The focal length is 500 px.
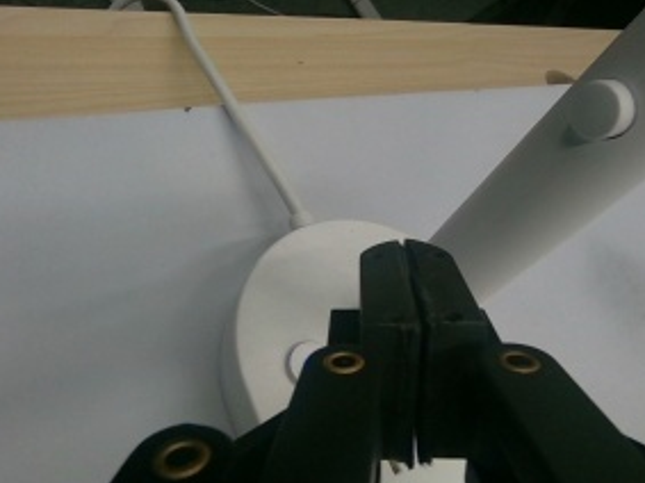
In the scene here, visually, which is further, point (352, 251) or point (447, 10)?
point (447, 10)

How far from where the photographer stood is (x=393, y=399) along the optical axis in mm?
76

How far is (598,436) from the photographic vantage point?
54mm

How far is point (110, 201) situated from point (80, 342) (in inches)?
2.28

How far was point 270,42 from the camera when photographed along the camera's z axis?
321 millimetres

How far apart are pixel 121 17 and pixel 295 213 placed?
175 mm

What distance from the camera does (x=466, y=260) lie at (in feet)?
0.314

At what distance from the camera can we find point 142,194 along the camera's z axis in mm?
203

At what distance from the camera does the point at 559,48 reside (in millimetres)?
468

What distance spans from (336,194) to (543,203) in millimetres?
151

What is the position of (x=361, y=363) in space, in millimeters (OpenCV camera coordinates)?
(6, 17, 69)

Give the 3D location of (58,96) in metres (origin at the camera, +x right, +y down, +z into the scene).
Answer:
(-0.126, -0.069, 0.245)

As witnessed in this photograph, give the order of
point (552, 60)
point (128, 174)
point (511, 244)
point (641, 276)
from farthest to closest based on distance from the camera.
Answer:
point (552, 60), point (641, 276), point (128, 174), point (511, 244)

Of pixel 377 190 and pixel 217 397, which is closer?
pixel 217 397

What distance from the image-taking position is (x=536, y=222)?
9.7 centimetres

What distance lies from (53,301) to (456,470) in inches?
5.65

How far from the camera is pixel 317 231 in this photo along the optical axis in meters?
0.185

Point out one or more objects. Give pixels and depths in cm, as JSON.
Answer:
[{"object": "wooden edge strip", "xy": [44, 64], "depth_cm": 25.2}, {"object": "stem", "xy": [557, 187], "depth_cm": 9.0}]
